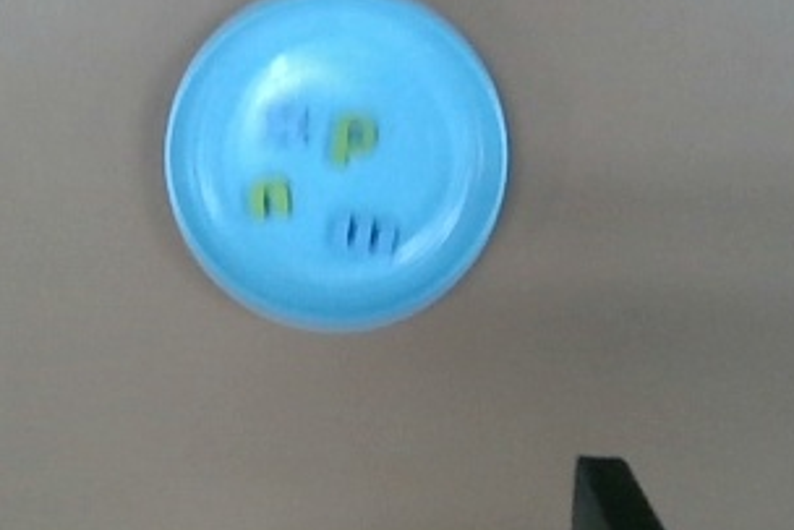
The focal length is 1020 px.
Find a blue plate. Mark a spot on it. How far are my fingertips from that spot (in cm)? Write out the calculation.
Where the fingertips would meet: at (273, 513), depth ≈ 16.4 cm
Blue plate: at (338, 134), depth ≈ 61.1 cm
Forward = object depth - fingertip depth = 61.1 - 16.4 = 44.7 cm
Right of the fingertips ≈ 1.1 cm
Down from the fingertips ≈ -6.0 cm
Distance = √(forward² + right² + down²) = √(44.7² + 1.1² + (-6.0)²) = 45.1 cm
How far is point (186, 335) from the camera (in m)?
0.62
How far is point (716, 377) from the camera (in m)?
0.63
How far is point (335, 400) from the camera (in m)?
0.63
